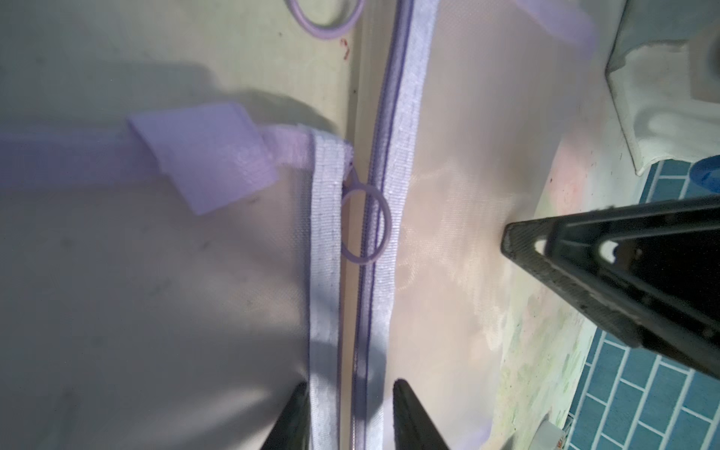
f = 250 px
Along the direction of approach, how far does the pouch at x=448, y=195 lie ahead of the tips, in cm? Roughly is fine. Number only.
4
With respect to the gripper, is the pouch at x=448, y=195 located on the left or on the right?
right
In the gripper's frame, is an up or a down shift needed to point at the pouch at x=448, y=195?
up
